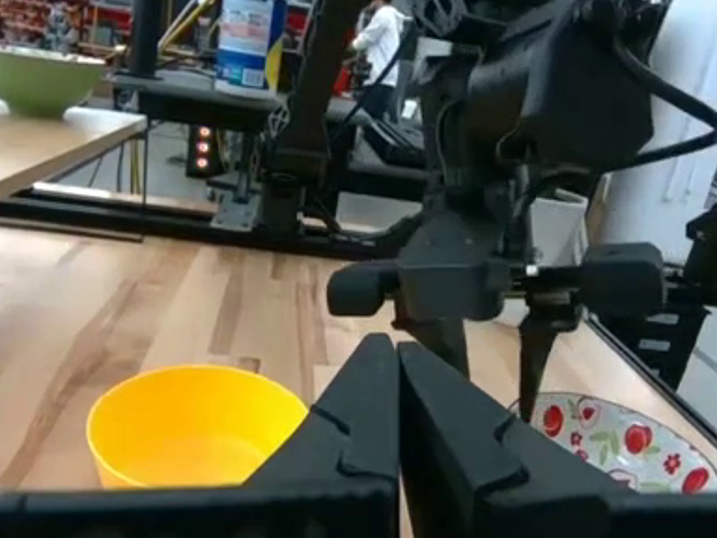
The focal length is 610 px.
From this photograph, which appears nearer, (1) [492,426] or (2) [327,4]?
(1) [492,426]

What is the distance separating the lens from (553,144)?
0.887 feet

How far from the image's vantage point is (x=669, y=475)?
1.222 feet

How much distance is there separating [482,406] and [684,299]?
3.449 ft

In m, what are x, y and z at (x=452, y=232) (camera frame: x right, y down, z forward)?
(0.052, -0.020, 0.340)

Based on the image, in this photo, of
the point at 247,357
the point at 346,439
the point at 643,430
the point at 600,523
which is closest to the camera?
the point at 600,523

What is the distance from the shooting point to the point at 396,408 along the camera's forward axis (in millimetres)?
78

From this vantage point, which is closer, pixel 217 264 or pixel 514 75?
pixel 514 75

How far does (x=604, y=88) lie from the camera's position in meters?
0.264

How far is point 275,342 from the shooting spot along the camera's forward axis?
608mm

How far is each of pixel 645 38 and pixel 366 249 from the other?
684 millimetres

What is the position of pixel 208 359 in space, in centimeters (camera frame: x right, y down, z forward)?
(-13.9, 8.3, 55.7)

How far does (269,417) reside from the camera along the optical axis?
1.315 feet

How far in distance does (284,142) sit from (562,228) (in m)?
0.362

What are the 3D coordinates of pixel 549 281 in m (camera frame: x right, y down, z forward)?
(0.107, 0.007, 0.341)

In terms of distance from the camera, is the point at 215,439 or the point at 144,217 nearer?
the point at 215,439

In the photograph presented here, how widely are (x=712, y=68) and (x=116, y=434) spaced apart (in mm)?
4285

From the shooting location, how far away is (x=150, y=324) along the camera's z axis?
59.9 cm

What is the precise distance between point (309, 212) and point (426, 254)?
61.6 cm

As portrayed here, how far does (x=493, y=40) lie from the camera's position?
307 millimetres

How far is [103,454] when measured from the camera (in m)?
0.336

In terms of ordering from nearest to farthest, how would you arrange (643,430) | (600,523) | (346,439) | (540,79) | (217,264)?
(600,523) < (346,439) < (540,79) < (643,430) < (217,264)

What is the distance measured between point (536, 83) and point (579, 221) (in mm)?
527
